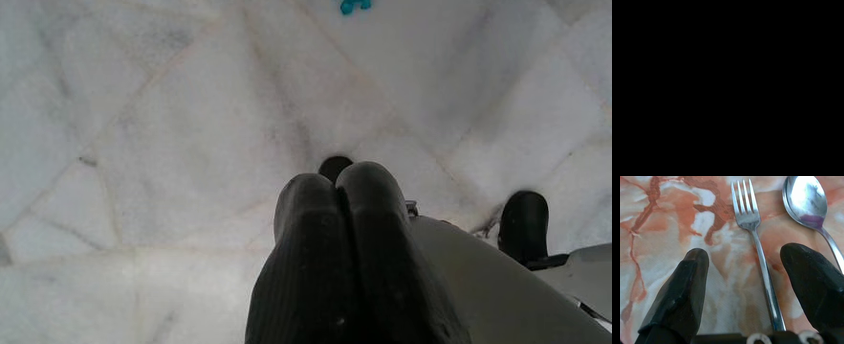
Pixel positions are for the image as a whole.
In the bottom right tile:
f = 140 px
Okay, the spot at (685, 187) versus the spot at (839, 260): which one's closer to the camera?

spot at (839, 260)

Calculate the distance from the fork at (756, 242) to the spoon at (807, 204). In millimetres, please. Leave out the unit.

56

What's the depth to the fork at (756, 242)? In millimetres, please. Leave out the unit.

122

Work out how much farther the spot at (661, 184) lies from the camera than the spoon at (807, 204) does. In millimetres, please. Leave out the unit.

55

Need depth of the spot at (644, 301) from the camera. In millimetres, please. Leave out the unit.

113

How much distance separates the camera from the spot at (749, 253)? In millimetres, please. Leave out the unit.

123

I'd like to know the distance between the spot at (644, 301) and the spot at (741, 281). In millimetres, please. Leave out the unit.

79

